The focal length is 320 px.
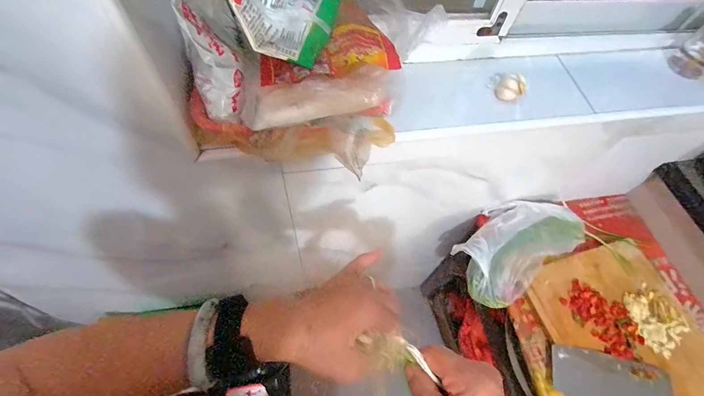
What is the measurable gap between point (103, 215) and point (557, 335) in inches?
39.12

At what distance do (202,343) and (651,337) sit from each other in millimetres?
796

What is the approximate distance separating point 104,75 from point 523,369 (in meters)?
0.92

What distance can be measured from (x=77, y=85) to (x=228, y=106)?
0.30m

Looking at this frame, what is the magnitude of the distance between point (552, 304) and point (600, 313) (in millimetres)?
84

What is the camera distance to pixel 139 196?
0.75 meters

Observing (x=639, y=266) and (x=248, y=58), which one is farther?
(x=639, y=266)

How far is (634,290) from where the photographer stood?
674mm

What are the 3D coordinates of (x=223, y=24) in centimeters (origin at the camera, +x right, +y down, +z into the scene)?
(-15.9, -21.4, 40.1)

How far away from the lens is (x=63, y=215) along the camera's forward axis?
2.260ft

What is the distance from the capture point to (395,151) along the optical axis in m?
0.50

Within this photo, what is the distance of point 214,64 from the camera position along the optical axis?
33.8 centimetres

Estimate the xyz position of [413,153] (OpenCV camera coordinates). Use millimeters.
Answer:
(96, -70, 506)

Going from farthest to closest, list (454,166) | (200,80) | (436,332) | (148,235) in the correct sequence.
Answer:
(436,332)
(148,235)
(454,166)
(200,80)

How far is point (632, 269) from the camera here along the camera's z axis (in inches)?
27.68

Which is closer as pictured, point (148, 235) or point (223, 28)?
point (223, 28)

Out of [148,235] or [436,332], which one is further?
[436,332]

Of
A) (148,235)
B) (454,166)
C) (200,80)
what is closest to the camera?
(200,80)

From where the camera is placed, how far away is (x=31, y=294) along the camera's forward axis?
74.8 centimetres

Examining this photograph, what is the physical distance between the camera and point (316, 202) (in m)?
0.59

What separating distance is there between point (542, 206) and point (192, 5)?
761mm

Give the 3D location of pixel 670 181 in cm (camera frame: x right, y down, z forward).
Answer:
(75.5, -4.0, 76.8)

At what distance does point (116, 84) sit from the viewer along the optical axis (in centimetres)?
54.8
